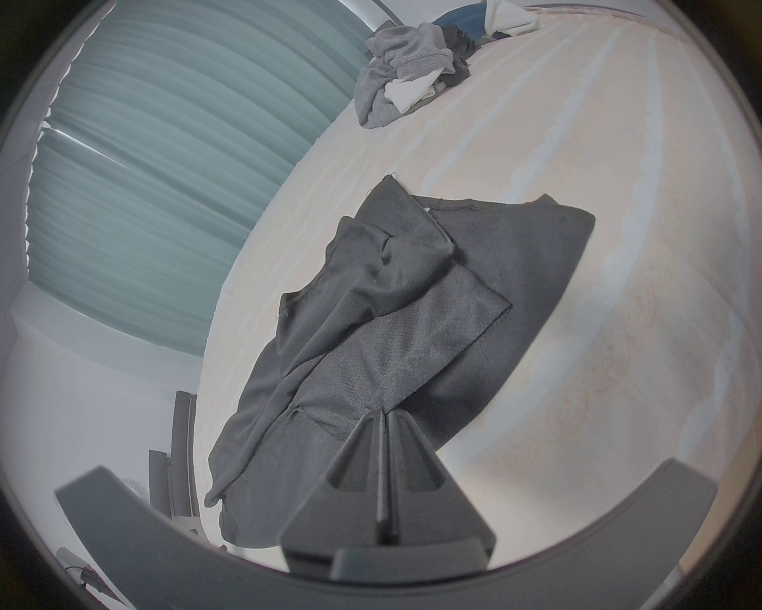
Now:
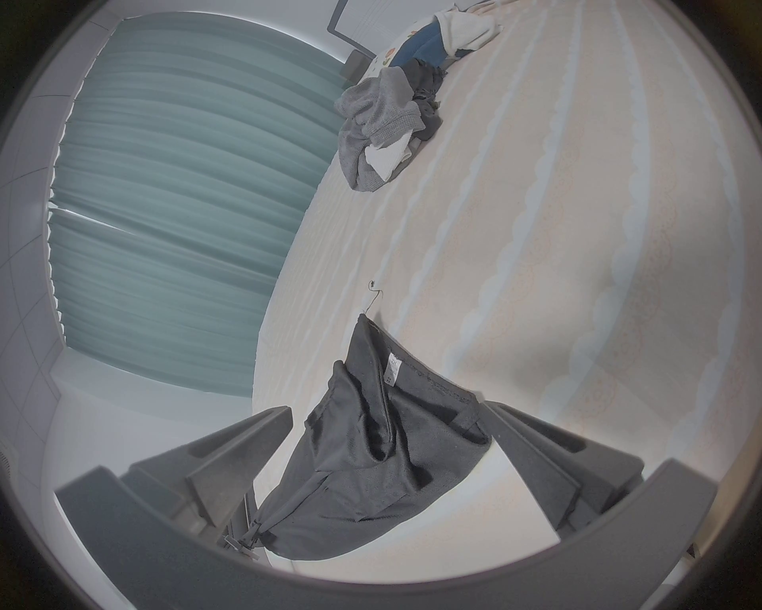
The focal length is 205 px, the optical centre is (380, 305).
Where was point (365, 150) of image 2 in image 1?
[386, 85]
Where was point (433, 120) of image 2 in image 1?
[463, 70]
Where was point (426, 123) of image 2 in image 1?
[456, 69]
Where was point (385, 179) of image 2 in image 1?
[401, 111]
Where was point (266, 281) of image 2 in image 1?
[240, 233]
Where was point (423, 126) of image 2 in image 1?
[453, 70]
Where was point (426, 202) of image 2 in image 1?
[447, 122]
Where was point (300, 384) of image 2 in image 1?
[258, 319]
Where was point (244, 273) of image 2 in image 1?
[220, 220]
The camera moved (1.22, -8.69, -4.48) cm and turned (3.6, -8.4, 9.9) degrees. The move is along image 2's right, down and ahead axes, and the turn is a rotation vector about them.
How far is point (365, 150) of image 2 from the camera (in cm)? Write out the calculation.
In image 1: (386, 85)
Lens distortion: too large to triangulate
Estimated depth ≈ 32.7 cm
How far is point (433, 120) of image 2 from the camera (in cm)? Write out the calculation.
In image 1: (463, 70)
Lens distortion: too large to triangulate
Estimated depth ≈ 24.0 cm
